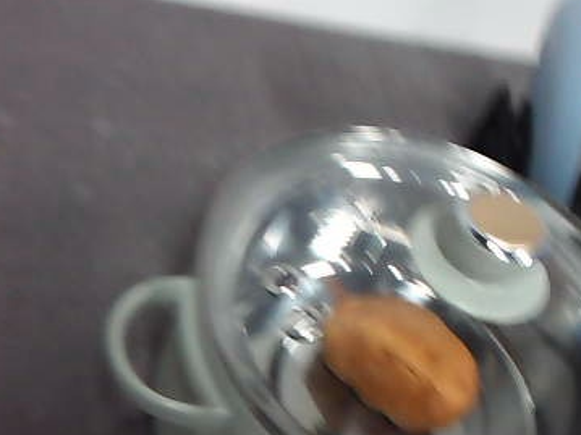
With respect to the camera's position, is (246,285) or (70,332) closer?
(246,285)

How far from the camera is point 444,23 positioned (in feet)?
2.711

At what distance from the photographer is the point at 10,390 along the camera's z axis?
0.422 meters

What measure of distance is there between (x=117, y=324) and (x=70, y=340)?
15.1 centimetres

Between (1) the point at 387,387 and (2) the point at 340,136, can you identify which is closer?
(1) the point at 387,387

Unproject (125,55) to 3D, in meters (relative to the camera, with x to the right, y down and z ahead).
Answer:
(-0.138, -0.136, 0.668)

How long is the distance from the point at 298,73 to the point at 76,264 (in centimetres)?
31.8

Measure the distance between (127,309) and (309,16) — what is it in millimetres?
539

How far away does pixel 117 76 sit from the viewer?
25.35 inches

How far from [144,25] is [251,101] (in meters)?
0.125

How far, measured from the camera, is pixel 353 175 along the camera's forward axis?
419 millimetres

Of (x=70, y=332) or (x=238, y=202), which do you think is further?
(x=70, y=332)

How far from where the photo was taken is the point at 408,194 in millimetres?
432

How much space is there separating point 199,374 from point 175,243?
0.225m

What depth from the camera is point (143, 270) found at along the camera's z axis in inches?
19.81

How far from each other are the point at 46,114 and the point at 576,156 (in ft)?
1.289

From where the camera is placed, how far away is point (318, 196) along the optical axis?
408 millimetres

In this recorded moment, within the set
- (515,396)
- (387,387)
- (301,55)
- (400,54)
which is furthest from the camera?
(400,54)

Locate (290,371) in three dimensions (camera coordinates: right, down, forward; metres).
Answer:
(0.000, 0.089, 0.423)

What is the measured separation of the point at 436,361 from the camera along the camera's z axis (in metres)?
0.373

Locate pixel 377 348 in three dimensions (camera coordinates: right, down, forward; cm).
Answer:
(4.5, 6.8, 37.7)

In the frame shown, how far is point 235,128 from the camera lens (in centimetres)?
63.5

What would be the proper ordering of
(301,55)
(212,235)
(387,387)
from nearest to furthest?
1. (212,235)
2. (387,387)
3. (301,55)
